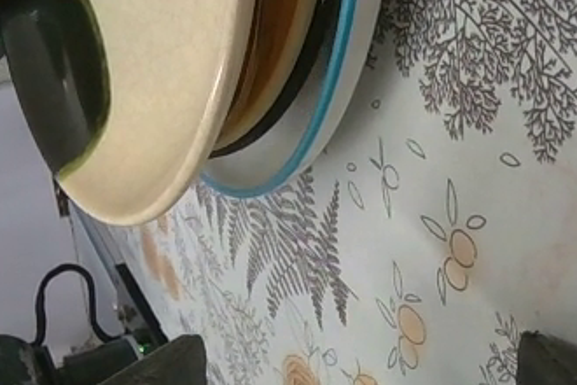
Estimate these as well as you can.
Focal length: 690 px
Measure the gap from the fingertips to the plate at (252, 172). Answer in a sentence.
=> That's about 82 millimetres.
